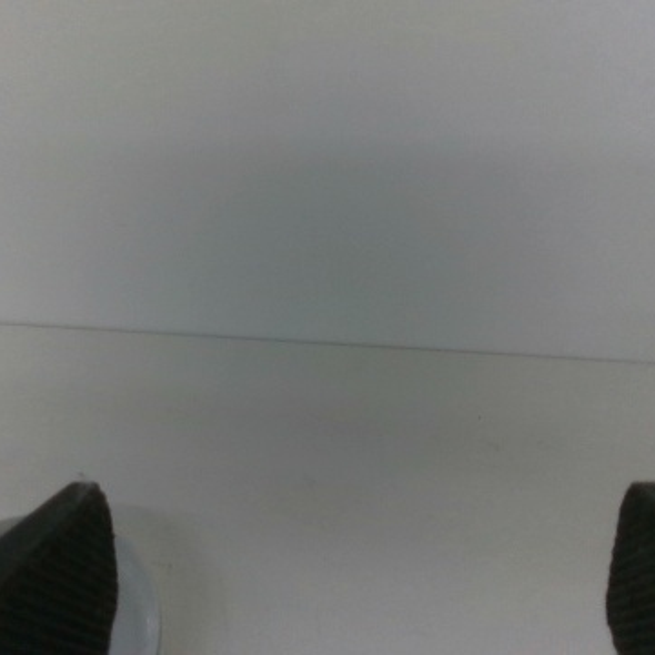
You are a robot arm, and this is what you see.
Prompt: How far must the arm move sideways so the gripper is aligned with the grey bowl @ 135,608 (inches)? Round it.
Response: Left: 5 in.

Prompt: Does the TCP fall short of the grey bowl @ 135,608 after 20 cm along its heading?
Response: Yes.

